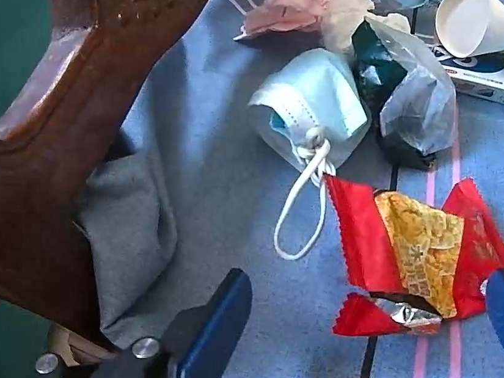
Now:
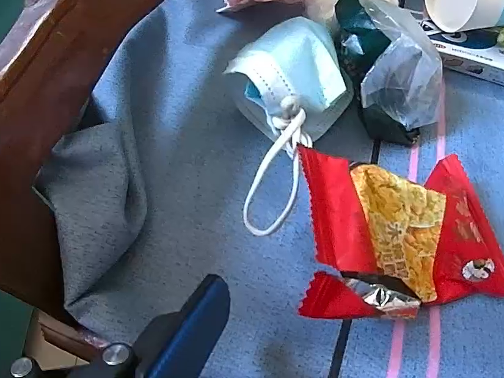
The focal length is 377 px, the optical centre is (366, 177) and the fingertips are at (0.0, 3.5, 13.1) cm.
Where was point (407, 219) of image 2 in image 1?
[428, 241]
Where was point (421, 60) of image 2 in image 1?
[435, 89]
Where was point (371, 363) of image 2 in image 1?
[397, 376]
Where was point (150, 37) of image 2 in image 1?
[170, 65]
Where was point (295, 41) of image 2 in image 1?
[317, 73]
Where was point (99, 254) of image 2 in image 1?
[134, 278]
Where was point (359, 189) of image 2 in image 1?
[384, 215]
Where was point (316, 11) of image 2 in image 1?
[332, 41]
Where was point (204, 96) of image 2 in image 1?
[226, 124]
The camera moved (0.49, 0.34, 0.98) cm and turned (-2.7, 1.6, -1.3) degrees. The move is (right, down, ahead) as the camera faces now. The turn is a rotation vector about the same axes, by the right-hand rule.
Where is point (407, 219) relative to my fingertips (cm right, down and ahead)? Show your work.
Match in image 1: (428, 241)
Lens distortion: small
With the camera's turn undone = (428, 241) rotated by (2.7, -1.6, 1.3) degrees = (416, 224)
Parallax in x = 416 - 407 = 9 px, too small to triangulate
Depth ≈ 13.9 cm
Right of the camera = (x - centre x) × depth / focal length = (407 - 366) × 13.9 / 377 = 1.5 cm
Down from the camera = (y - centre y) × depth / focal length = (219 - 177) × 13.9 / 377 = 1.5 cm
From the fingertips = (right, down, depth) - fingertips = (1.5, 1.5, 13.9) - (0.0, 3.5, 13.1) = (1.5, -2.0, 0.8) cm
Between the fingers? maybe
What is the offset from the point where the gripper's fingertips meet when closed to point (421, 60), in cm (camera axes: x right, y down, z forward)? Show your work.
Match in image 1: (435, 89)
Lens distortion: too large to triangulate
Depth ≈ 17.8 cm
Right of the camera ≈ 2.7 cm
Down from the camera ≈ -5.7 cm
From the fingertips = (right, down, depth) - fingertips = (2.7, -5.7, 17.8) - (0.0, 3.5, 13.1) = (2.7, -9.2, 4.7) cm
Between the fingers? no
